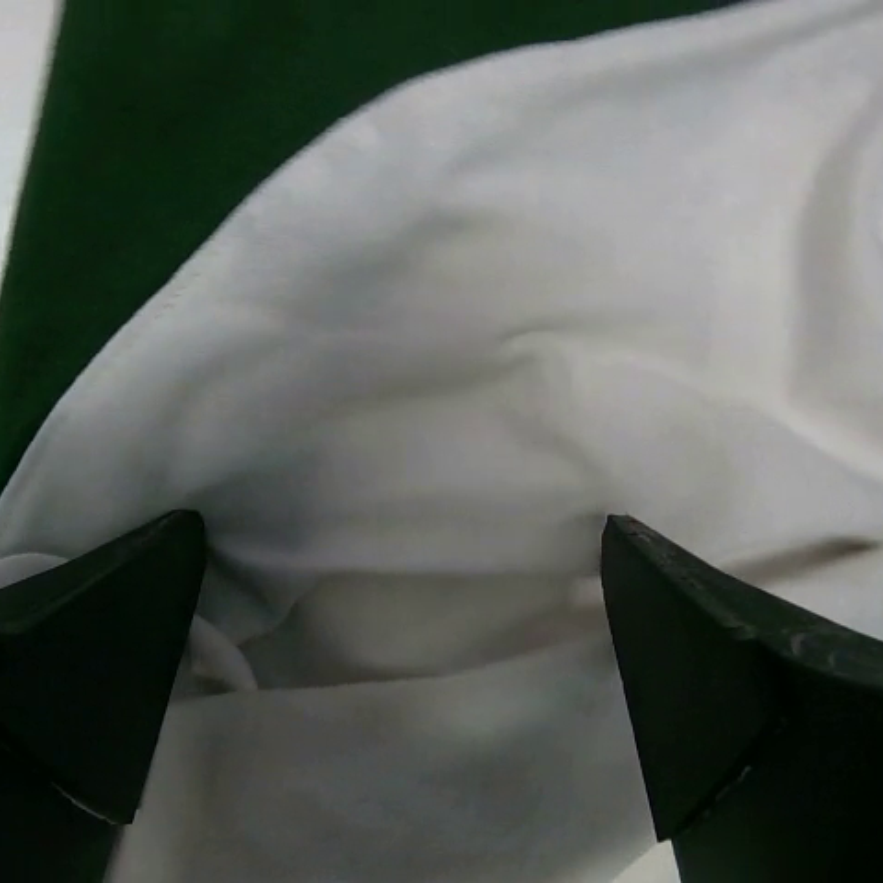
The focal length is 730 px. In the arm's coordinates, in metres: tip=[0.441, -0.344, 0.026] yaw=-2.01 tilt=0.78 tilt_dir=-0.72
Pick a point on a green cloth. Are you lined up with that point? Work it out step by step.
Green cloth: pixel (181, 100)
Spot straight below the gripper: (396, 529)
Offset right in the picture ≈ -0.039 m
Offset up in the picture ≈ 0.080 m
Picture right, in the arm's axes = (cos(yaw), sin(yaw)) = (cos(-2.01), sin(-2.01)) = (-0.425, -0.905)
Picture up, in the arm's axes = (-sin(yaw), cos(yaw)) = (0.905, -0.425)
Move = offset right × picture right + offset up × picture up = -0.039 × (-0.425, -0.905) + 0.080 × (0.905, -0.425) = (0.089, 0.001) m
Goal = tip + move = (0.441, -0.344) + (0.089, 0.001) = (0.530, -0.343) m
Distance to move = √(0.089² + 0.001²) = 0.089 m
Lined up (within 0.02 m)? 0.089 ≥ 0.02, so no
